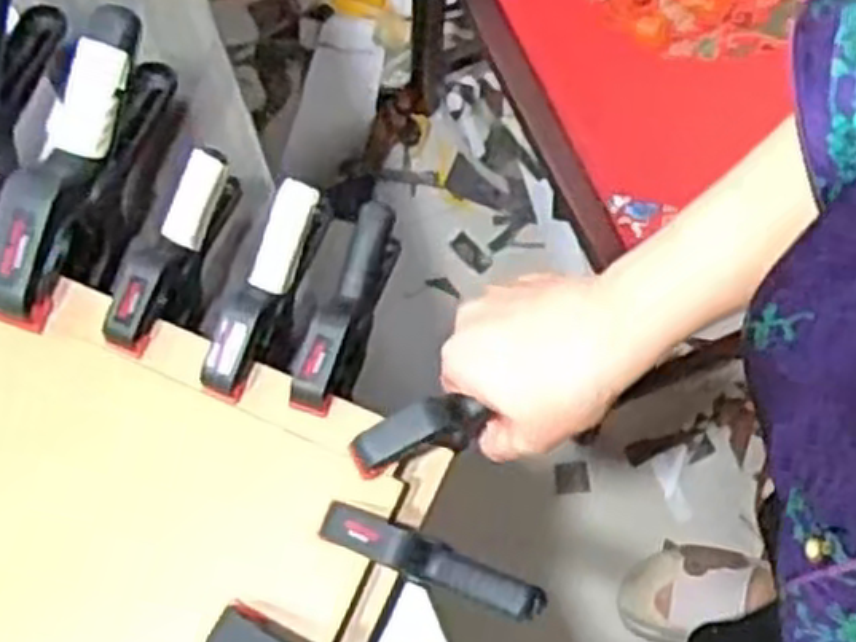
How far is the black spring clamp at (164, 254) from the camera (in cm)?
61.2
